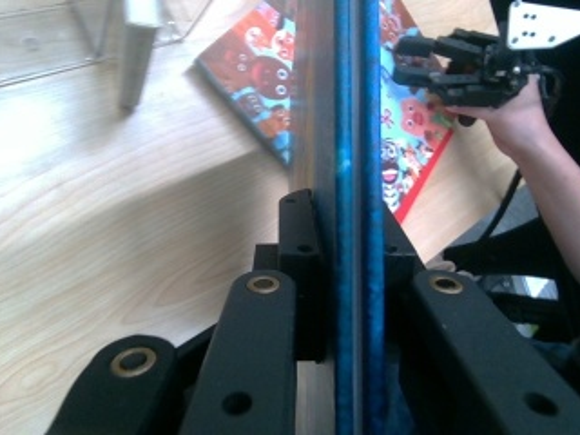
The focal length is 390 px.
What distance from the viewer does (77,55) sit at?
0.307 metres

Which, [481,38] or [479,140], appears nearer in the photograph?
[481,38]

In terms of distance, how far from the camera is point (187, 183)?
347 mm

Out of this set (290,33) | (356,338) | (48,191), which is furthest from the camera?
(290,33)

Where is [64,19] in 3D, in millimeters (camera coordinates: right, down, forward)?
(-175, -154, 303)

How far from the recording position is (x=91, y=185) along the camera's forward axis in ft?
1.011

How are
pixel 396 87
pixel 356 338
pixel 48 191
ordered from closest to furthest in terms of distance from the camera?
pixel 356 338 → pixel 48 191 → pixel 396 87

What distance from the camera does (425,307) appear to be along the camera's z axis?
0.069m

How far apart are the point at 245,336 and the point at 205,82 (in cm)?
33.9

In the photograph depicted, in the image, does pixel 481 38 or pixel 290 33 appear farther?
pixel 481 38

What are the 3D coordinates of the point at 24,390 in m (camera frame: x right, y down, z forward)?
(-0.190, 0.124, 0.279)

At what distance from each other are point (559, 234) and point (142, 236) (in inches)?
18.68

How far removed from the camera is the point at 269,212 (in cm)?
38.8

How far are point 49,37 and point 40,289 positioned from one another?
190 millimetres

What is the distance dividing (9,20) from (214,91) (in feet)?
0.522

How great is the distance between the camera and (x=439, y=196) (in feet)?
1.703

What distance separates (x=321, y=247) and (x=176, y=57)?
31.8 centimetres

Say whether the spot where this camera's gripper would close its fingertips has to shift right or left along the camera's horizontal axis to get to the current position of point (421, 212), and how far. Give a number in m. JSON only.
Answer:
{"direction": "right", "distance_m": 0.157}

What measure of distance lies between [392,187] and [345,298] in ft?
1.288

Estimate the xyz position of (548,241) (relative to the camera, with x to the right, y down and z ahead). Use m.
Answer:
(0.344, 0.033, 0.521)

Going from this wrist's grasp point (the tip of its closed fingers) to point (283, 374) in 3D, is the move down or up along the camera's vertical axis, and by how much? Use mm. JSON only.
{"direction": "down", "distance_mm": 20}

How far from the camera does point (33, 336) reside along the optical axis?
0.931ft

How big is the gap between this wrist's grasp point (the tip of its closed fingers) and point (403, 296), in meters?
0.037

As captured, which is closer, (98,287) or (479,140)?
(98,287)

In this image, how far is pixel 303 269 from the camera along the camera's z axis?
84 mm

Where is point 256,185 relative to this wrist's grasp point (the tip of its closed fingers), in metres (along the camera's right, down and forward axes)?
(-0.042, -0.033, 0.270)

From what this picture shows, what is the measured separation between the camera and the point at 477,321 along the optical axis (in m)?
0.064
